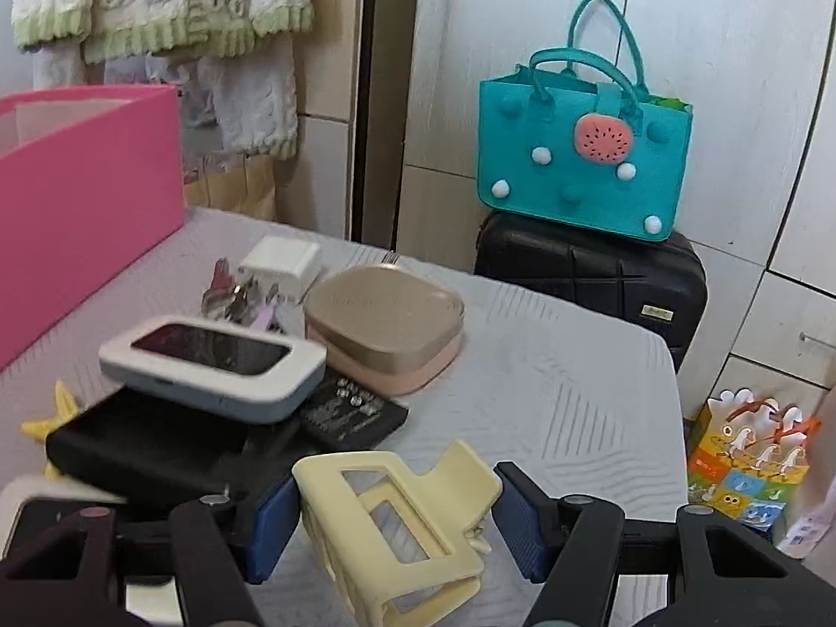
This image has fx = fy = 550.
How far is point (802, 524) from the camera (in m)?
0.835
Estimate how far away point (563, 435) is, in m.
0.250
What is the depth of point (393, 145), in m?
1.265
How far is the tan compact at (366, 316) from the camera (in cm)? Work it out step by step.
Actual span ≈ 8.2 cm
Edges: (309, 288), (453, 360)
Apparent span = √((453 − 309)² + (360 − 288)²) = 161 px
Depth = focal length × actual span / apparent span = 550 × 8.2 / 161 = 28.0 cm
